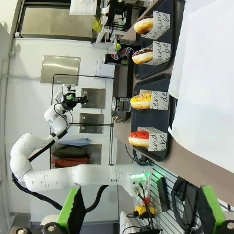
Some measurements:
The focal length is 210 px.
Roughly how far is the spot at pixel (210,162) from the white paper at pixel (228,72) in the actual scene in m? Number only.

0.185

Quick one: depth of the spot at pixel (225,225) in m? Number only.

0.086

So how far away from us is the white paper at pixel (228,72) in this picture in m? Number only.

0.344

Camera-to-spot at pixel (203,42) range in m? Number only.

0.413

